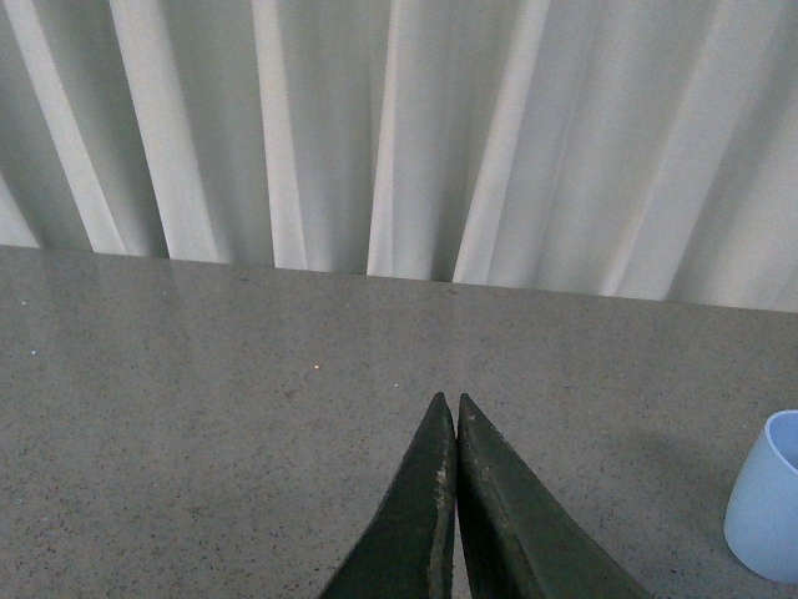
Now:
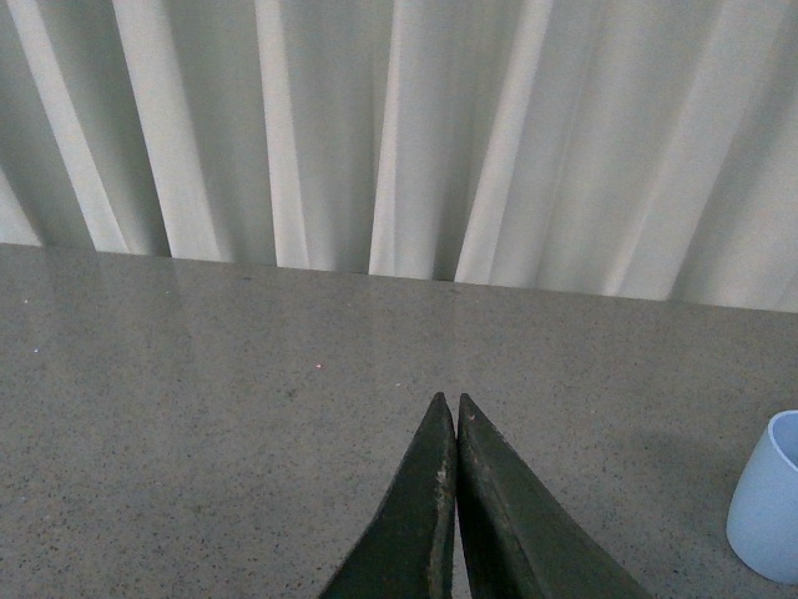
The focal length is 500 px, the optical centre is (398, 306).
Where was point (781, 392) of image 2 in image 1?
[779, 391]
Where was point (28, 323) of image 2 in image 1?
[26, 325]
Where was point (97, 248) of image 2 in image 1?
[95, 250]
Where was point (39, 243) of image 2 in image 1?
[37, 245]
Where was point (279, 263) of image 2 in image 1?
[277, 264]
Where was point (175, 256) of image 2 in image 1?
[173, 257]
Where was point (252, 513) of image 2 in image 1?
[250, 514]
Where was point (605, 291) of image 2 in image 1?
[603, 291]
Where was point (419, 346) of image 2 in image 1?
[417, 346]
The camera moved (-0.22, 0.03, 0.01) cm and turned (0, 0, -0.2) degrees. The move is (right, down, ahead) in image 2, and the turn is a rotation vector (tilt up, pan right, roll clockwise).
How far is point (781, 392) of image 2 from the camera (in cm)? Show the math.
In image 1: (779, 391)
Lens distortion: small
Corrected for the turn = (779, 391) rotated by (0, 0, 0.2) degrees = (779, 392)
Shift in x = 779 - 781 = -2 px, too small to triangulate
Depth by eye ≈ 50.3 cm
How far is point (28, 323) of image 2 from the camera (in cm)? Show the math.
In image 1: (26, 325)
Lens distortion: small
Corrected for the turn = (26, 325) rotated by (0, 0, 0.2) degrees = (26, 324)
Shift in x = 26 - 28 = -2 px, too small to triangulate
Depth by eye ≈ 58.5 cm
